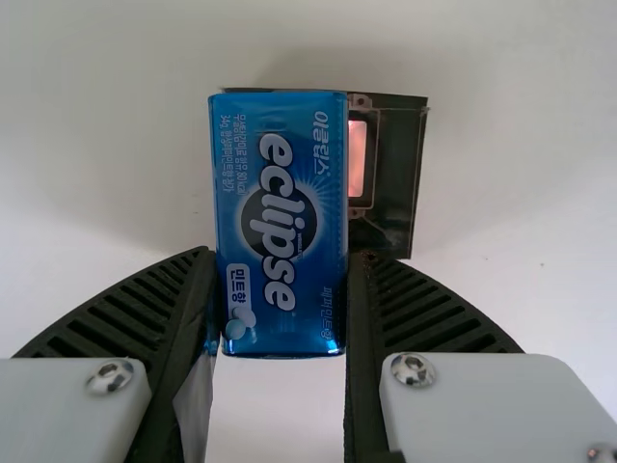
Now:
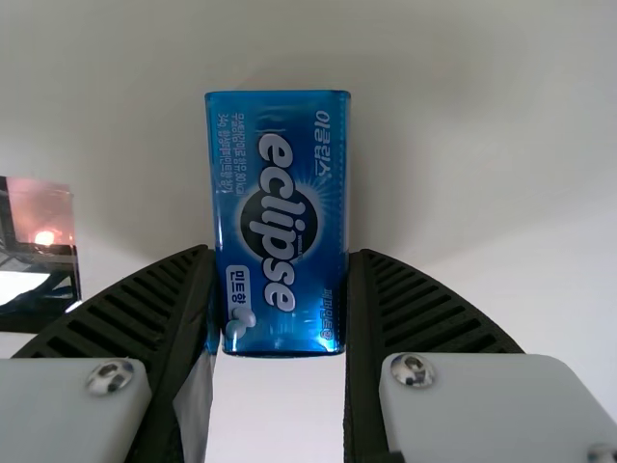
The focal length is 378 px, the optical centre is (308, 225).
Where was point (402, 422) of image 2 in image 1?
on the gripper
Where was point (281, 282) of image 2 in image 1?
moved
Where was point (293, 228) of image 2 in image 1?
moved
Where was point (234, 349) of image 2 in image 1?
on the gripper
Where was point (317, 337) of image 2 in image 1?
moved
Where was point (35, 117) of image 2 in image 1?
[415, 32]
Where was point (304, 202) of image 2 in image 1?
moved
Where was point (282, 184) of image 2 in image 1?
moved
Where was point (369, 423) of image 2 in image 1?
on the gripper
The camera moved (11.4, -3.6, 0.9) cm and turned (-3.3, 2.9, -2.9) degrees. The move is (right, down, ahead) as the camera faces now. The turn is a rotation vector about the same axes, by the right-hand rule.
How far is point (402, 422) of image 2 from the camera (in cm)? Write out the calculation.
Same point in image 1: it moves with the camera, so can't triangulate
Estimated depth ~ 5.8 cm
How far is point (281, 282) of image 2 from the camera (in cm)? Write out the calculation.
Same point in image 1: it moved, so can't triangulate
Estimated depth ~ 10.9 cm
